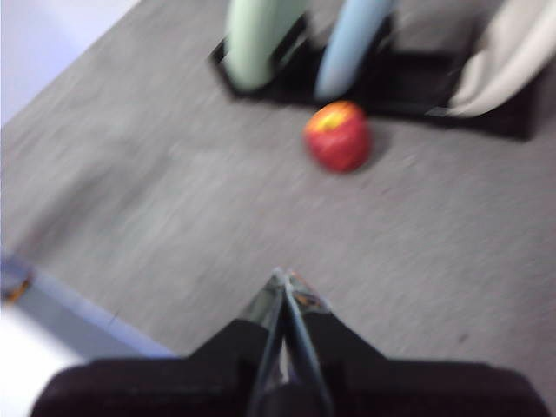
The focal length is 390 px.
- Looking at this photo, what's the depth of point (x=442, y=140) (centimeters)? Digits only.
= 43.8
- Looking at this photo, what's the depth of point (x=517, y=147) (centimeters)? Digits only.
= 40.3
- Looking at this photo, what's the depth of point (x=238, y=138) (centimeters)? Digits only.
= 54.5
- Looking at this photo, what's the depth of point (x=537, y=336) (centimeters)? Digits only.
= 30.3
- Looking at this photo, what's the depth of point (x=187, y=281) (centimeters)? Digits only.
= 43.2
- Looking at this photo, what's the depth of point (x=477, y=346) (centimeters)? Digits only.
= 31.2
